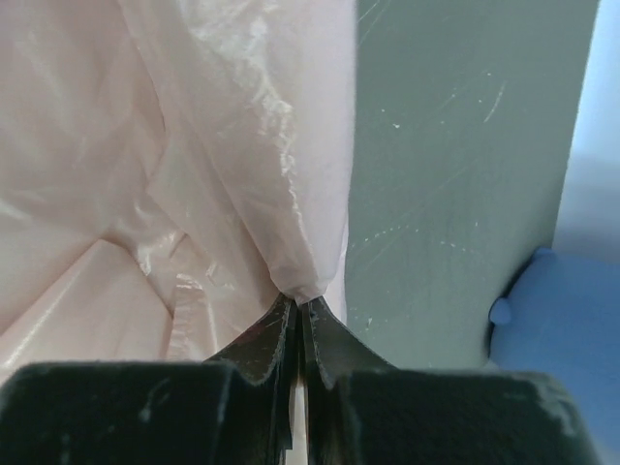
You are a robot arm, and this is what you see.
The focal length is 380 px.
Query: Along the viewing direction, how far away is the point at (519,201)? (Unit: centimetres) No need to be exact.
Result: 44 cm
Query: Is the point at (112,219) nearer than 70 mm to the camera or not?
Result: no
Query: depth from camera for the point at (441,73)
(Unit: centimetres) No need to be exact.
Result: 26 cm
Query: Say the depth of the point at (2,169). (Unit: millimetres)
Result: 127 mm
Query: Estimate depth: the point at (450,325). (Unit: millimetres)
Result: 442 mm
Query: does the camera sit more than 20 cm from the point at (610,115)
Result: yes
